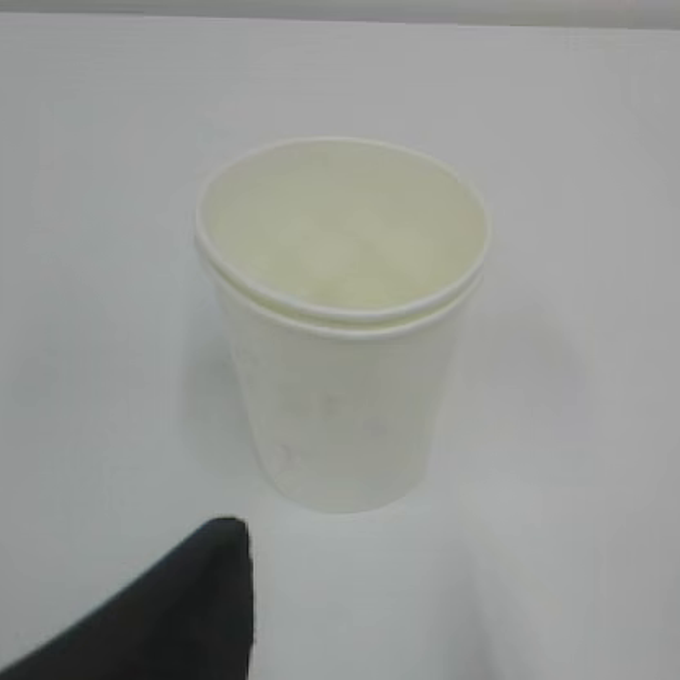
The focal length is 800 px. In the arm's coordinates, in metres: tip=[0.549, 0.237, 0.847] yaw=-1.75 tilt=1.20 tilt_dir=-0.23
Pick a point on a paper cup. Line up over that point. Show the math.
Paper cup: pixel (345, 324)
Where the gripper would land: below the picture
Error right in the picture ≈ -0.027 m
Error up in the picture ≈ 0.068 m
Picture right, in the arm's axes = (cos(yaw), sin(yaw)) = (cos(-1.75), sin(-1.75)) = (-0.178, -0.984)
Picture up, in the arm's axes = (-sin(yaw), cos(yaw)) = (0.984, -0.178)
Move = error right × picture right + error up × picture up = -0.027 × (-0.178, -0.984) + 0.068 × (0.984, -0.178) = (0.072, 0.014) m
Target = tip + move = (0.549, 0.237) + (0.072, 0.014) = (0.621, 0.251) m
Length of the move = √(0.072² + 0.014²) = 0.073 m
Lined up to begin with (within 0.02 m)? 0.073 ≥ 0.02, so no
